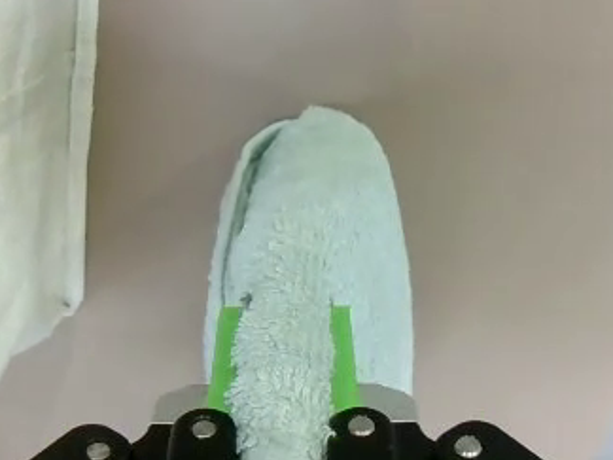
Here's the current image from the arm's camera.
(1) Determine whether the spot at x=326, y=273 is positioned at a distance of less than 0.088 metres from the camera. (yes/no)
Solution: No.
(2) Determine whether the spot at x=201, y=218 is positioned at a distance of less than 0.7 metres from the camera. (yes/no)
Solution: Yes.
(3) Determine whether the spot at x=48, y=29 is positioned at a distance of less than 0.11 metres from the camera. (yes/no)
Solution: No.
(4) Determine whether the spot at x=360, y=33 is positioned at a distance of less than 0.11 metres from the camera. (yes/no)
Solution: No.
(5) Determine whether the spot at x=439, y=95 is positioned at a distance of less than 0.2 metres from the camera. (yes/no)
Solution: No.
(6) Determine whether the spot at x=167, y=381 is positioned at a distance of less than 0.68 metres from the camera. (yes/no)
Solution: Yes.
